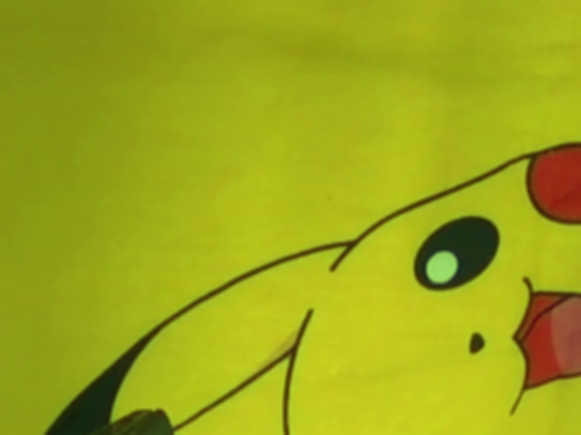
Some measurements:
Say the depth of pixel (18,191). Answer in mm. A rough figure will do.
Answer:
240 mm
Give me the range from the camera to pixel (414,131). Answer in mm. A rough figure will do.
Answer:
248 mm
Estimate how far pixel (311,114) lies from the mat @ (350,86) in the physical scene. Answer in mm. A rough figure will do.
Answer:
13 mm
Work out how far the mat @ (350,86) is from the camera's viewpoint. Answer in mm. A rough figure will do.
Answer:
242 mm
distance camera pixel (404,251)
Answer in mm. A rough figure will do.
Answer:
260 mm
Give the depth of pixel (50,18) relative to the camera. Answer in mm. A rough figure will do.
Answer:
228 mm
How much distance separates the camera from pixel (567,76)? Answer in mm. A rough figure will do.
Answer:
249 mm
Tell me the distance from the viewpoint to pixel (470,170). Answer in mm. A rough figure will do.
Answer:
254 mm
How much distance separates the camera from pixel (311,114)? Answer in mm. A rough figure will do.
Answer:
243 mm
